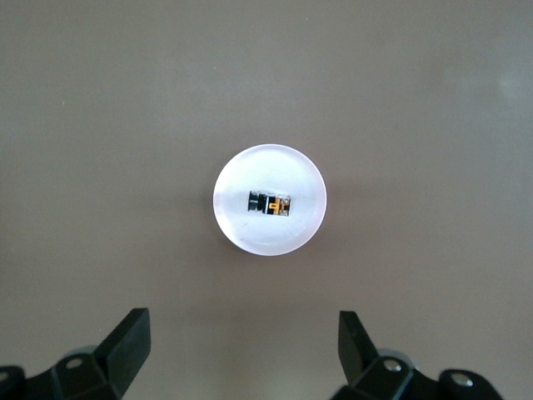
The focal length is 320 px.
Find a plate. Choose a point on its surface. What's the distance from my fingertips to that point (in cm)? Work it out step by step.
Where the fingertips would meet: pixel (247, 318), depth ≈ 16.4 cm
Plate: pixel (268, 236), depth ≈ 55.3 cm
Ahead = object depth − fingertip depth = 55.3 − 16.4 = 38.9 cm
Right of the fingertips ≈ 1.1 cm
Down from the fingertips ≈ 0.0 cm
Straight-line distance = √(ahead² + right² + down²) = √(38.9² + 1.1² + 0.0²) = 38.9 cm
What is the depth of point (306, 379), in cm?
61.5
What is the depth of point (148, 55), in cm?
49.2
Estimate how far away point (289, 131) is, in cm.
52.6
